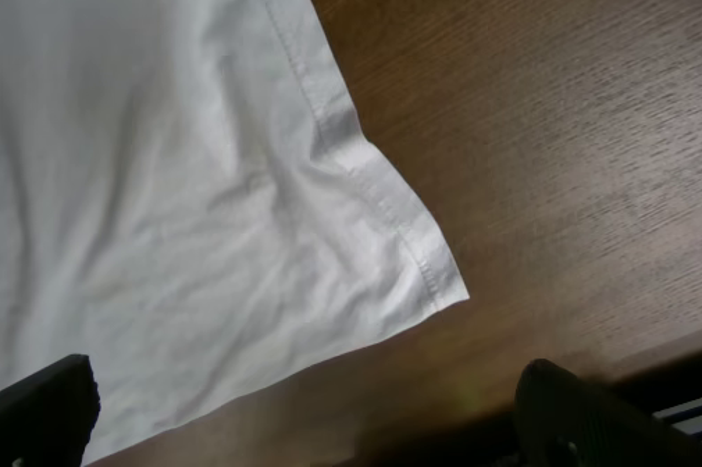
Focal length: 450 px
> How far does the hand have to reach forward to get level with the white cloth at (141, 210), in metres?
0.160 metres
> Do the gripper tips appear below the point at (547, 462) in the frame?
No
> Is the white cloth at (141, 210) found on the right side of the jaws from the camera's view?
No
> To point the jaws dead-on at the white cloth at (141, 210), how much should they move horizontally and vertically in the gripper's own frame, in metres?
Left: 0.094 metres, then down: 0.032 metres
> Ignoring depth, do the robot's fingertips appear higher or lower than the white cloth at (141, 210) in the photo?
Lower
